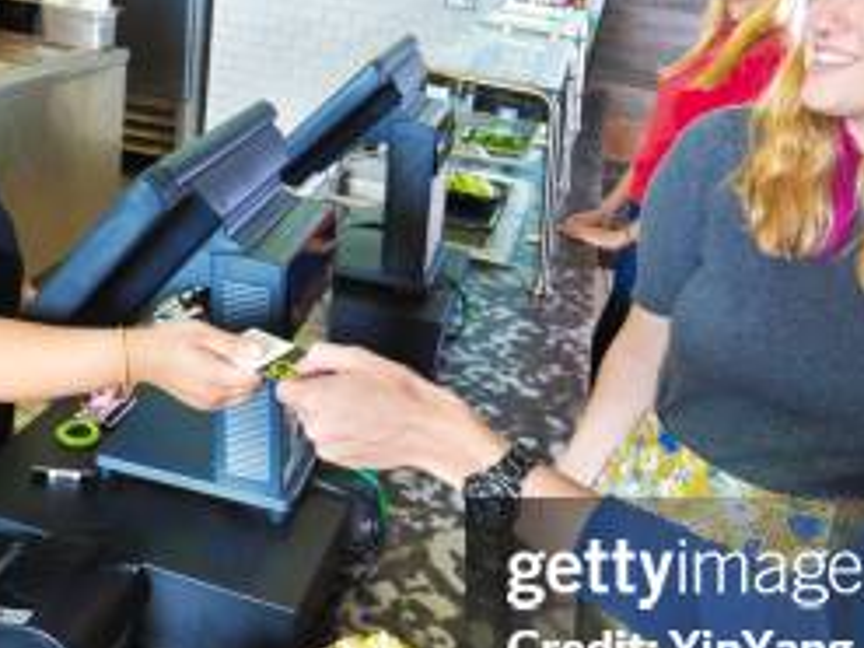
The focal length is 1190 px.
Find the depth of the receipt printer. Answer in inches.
About 34.2 in from the camera.
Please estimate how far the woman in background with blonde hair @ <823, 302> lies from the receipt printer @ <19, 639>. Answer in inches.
About 32.6 in, straight-line.
